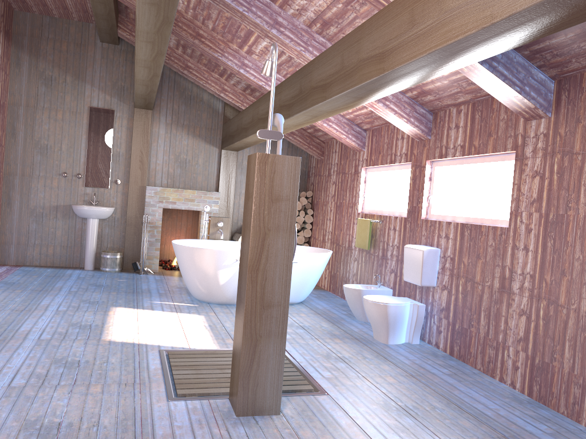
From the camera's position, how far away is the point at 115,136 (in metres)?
7.68

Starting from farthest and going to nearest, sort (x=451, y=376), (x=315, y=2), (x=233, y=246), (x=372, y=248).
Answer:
1. (x=233, y=246)
2. (x=372, y=248)
3. (x=315, y=2)
4. (x=451, y=376)

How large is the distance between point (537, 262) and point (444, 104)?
1788 millimetres

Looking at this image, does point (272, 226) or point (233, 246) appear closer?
point (272, 226)

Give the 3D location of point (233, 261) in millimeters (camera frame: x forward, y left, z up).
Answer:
(5575, 657, -462)

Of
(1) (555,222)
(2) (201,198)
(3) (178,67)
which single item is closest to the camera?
(1) (555,222)

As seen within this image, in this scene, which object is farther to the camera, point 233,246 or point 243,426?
point 233,246

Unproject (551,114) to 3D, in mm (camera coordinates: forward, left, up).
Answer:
(3519, -1792, 732)

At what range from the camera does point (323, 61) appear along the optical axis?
383 cm

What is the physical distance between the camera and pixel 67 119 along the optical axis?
7.47 m

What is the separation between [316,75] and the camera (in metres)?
3.95

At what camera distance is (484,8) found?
2.05 m

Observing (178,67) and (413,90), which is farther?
(178,67)

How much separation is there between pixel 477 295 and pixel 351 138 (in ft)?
9.49

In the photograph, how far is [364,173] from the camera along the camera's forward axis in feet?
21.4

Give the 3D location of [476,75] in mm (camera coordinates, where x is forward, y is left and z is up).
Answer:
(3485, -1263, 988)

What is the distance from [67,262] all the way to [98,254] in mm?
440

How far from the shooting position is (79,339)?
158 inches

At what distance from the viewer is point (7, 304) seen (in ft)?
16.3

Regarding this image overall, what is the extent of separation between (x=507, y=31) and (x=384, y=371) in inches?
104

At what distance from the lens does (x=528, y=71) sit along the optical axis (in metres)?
3.45

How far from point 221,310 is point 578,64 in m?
3.95

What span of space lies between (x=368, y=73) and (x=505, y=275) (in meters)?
1.92
